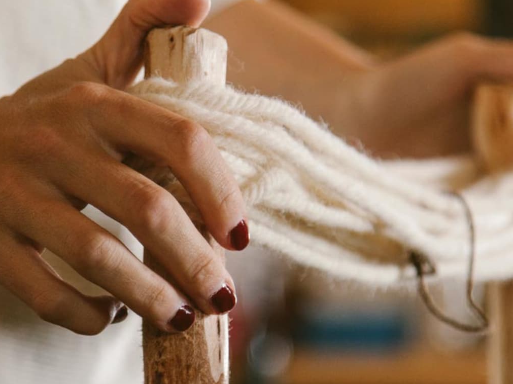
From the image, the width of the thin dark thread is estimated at 2.9 centimetres.
